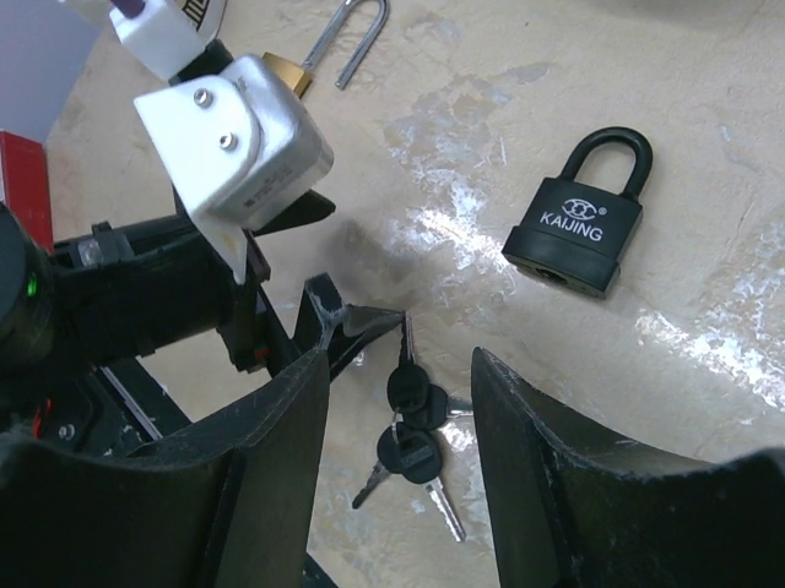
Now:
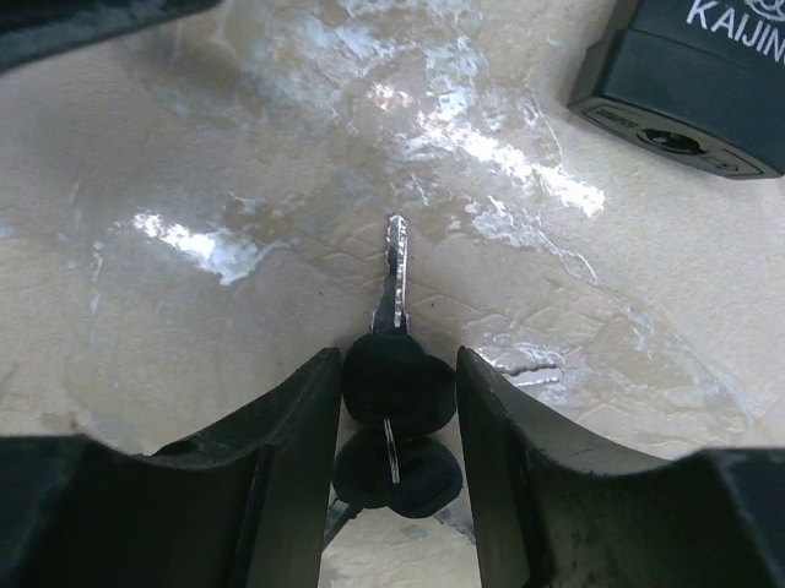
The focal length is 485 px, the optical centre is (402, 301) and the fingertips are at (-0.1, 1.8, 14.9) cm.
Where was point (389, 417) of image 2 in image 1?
[401, 410]
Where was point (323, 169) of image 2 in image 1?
[407, 288]
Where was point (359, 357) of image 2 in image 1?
[392, 377]
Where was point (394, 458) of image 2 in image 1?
[398, 436]
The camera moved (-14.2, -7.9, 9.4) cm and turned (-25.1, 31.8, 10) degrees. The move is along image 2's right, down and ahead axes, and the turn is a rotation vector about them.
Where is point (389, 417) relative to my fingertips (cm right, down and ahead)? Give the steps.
Same point in image 1: (401, 410)
Lens distortion: small
Corrected for the turn = (401, 410) rotated by (25.1, -31.8, -10) degrees = (100, 215)
Parallax in x = 100 - 389 = -289 px
Pixels from centre = 100 - 402 = -302 px
Depth = (focal length × move right - pixels from centre × move ahead) / parallax = (485 × (-14.2) - (-302) × 9.4) / (-289) = (-6887 - (-2838.8)) / (-289) = -4048.2 / (-289) = 14.0 cm
Right of the camera = (x - centre x) × depth / focal length = (389 - 402) × 14.0 / 485 = -0.4 cm
Down from the camera = (y - centre y) × depth / focal length = (417 - 301) × 14.0 / 485 = 3.3 cm
Offset = (right, down, depth) - fingertips = (-0.4, 3.3, 14.0) - (-0.1, 1.8, 14.9) = (-0.3, 1.5, -0.9) cm
Between the fingers? yes
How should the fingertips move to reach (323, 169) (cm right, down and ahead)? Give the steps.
Same point in image 1: (407, 288)
Lens distortion: small
Corrected for the turn = (407, 288) rotated by (25.1, -31.8, -10) degrees = (57, 56)
Parallax in x = 57 - 323 = -266 px
Pixels from centre = 57 - 402 = -345 px
Depth = (focal length × move right - pixels from centre × move ahead) / parallax = (485 × (-14.2) - (-345) × 9.4) / (-266) = (-6887 - (-3243)) / (-266) = -3644 / (-266) = 13.7 cm
Right of the camera = (x - centre x) × depth / focal length = (323 - 402) × 13.7 / 485 = -2.2 cm
Down from the camera = (y - centre y) × depth / focal length = (169 - 301) × 13.7 / 485 = -3.7 cm
Offset = (right, down, depth) - fingertips = (-2.2, -3.7, 13.7) - (-0.1, 1.8, 14.9) = (-2.1, -5.5, -1.2) cm
Between the fingers? no
